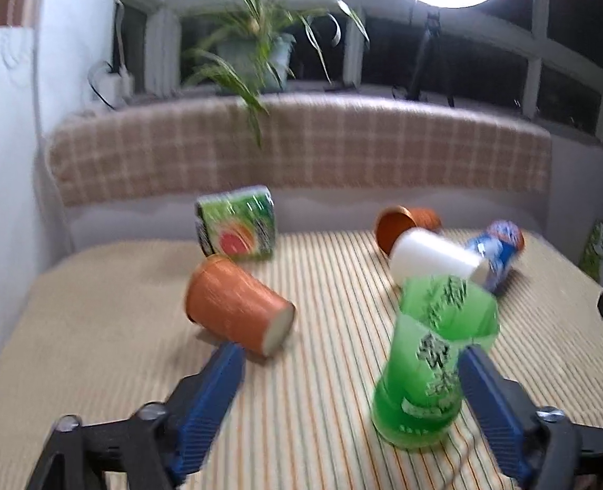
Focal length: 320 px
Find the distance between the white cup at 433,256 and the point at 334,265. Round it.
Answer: 13 centimeters
